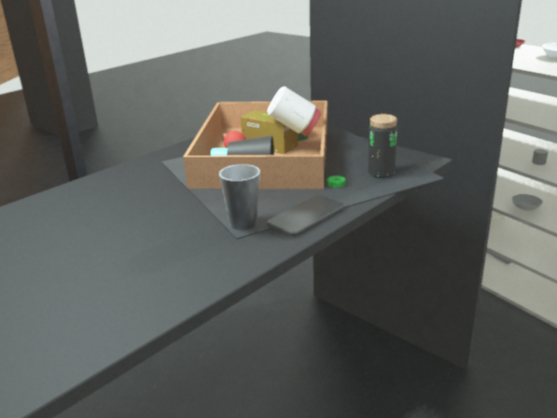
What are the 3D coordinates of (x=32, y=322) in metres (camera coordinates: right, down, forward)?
(-0.374, 0.172, 0.885)

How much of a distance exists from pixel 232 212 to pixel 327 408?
925 mm

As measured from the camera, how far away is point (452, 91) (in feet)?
5.18

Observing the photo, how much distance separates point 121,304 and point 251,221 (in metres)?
0.30

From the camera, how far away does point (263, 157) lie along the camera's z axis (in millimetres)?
1243

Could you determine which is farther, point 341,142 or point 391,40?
point 391,40

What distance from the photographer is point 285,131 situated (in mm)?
1422

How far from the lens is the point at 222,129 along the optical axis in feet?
5.36

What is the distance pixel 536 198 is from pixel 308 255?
138.4cm

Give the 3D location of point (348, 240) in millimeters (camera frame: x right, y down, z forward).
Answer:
(244, 109, 2049)

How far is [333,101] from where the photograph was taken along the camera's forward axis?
6.144ft

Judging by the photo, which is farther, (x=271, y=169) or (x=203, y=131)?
(x=203, y=131)

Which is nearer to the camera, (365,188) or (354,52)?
(365,188)

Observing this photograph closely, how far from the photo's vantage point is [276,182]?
4.157ft

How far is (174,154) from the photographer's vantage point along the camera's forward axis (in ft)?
4.89

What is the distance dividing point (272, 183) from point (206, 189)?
0.481 ft

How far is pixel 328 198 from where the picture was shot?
1.20m

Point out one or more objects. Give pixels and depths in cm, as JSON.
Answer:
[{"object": "cup", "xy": [241, 195], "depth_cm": 107.2}, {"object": "jar", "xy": [382, 146], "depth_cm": 126.0}, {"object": "box", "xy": [269, 127], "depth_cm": 143.5}]
